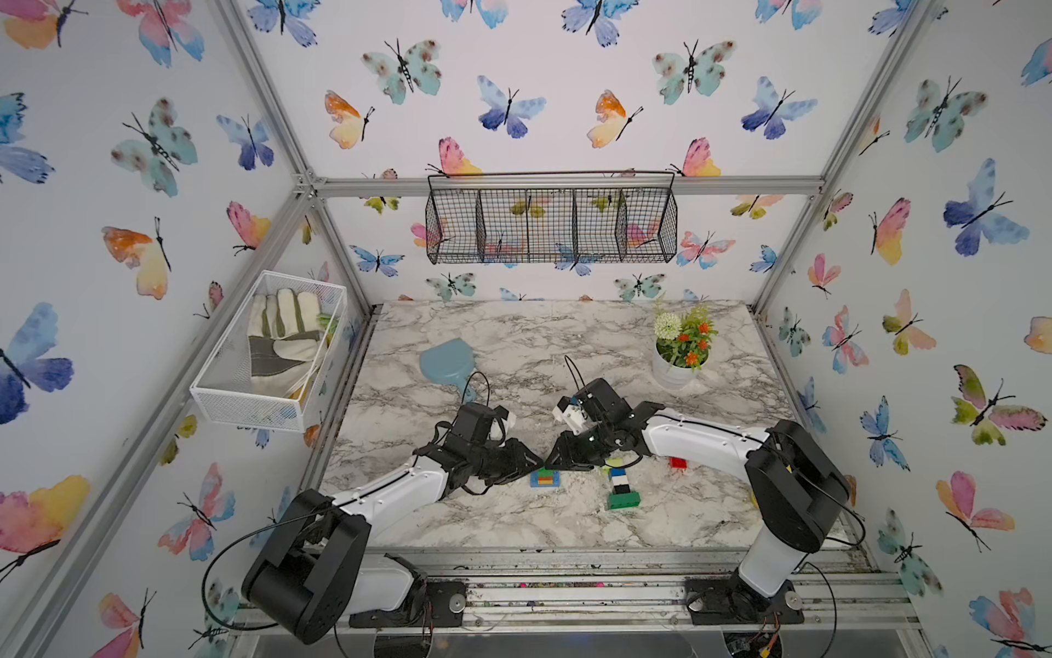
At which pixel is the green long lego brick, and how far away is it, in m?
(617, 500), 0.858 m
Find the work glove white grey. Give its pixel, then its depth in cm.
(284, 332), 78.5 cm
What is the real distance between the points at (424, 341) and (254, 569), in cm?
76.8
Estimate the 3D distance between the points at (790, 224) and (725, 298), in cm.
27.2
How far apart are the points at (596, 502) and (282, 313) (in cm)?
72.7
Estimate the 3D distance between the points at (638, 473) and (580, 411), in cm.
19.6
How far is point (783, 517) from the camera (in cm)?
47.6
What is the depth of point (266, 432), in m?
0.849
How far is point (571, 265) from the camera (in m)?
1.168
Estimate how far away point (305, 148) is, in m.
0.905
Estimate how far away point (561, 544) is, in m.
0.826
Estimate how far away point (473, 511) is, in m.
0.865
